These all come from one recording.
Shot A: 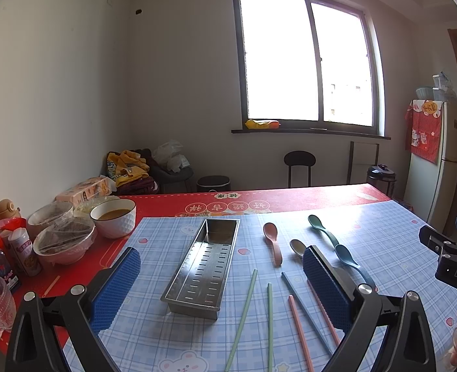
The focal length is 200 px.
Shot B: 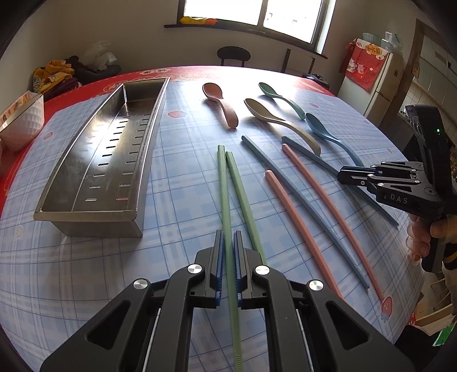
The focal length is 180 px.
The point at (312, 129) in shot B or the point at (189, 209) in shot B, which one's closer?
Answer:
the point at (189, 209) in shot B
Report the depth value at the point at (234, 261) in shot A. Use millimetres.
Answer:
around 415 millimeters
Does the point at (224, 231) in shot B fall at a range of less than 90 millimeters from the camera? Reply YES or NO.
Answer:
NO
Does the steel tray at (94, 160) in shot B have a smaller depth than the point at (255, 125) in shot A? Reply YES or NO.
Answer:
YES
